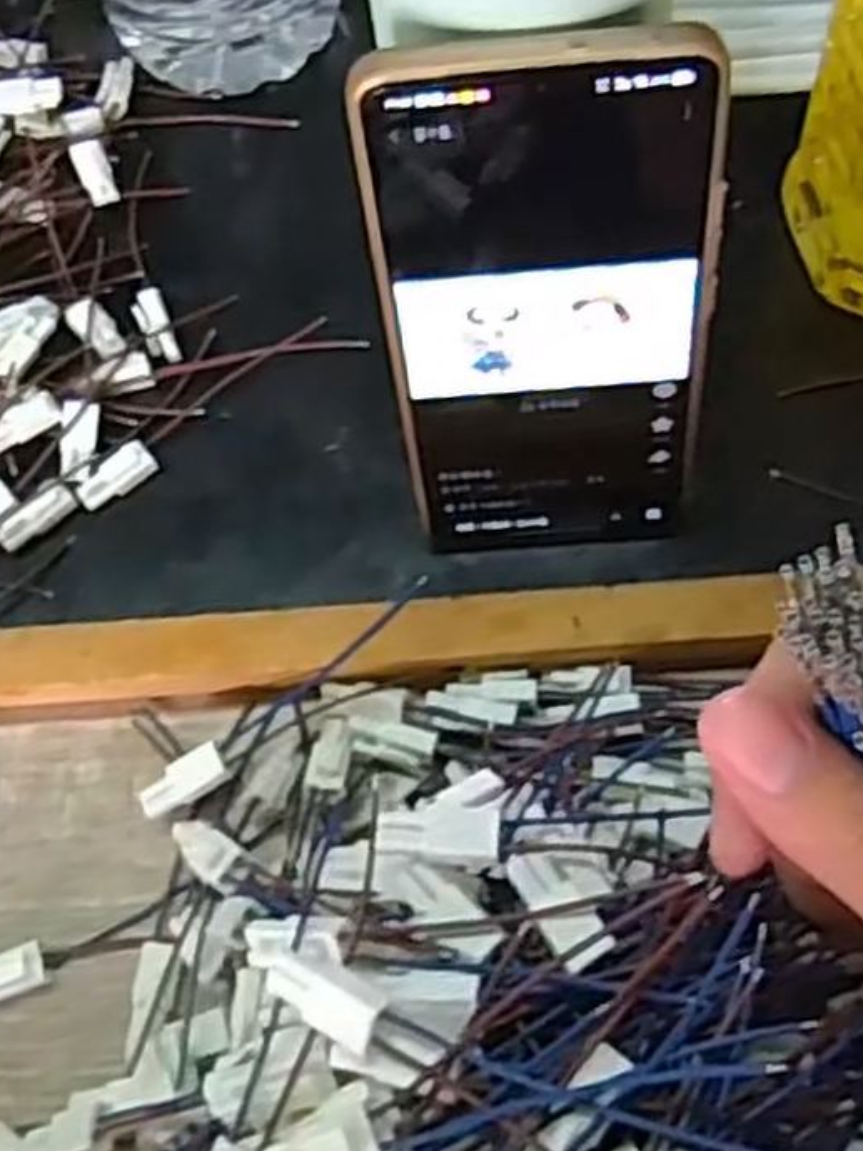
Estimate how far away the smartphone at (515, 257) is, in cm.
31.2
